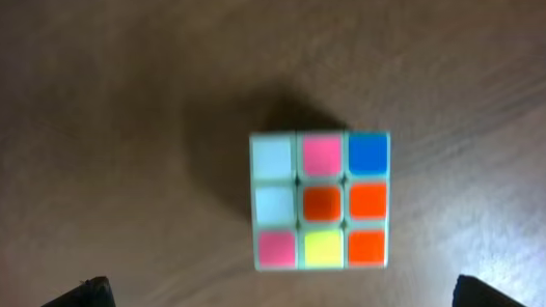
How long would a straight line from the block at (x=323, y=241) to the colour-tiled puzzle cube at (x=321, y=180) be?
(a) 25 millimetres
(b) 38 millimetres
-> (a) 25 millimetres
Is the colour-tiled puzzle cube's width under 85 millimetres?
(a) Yes
(b) No
-> (a) Yes
how wide the block at (x=323, y=241) is? I need it in millimeters.
-> 15 millimetres
Give the depth of the colour-tiled puzzle cube relative to the camera.
(a) 83 millimetres
(b) 50 millimetres
(c) 135 millimetres
(d) 222 millimetres
-> (c) 135 millimetres
Work out how far the block at (x=323, y=241) is from the camera's viewpoint.
(a) 85 millimetres
(b) 138 millimetres
-> (b) 138 millimetres
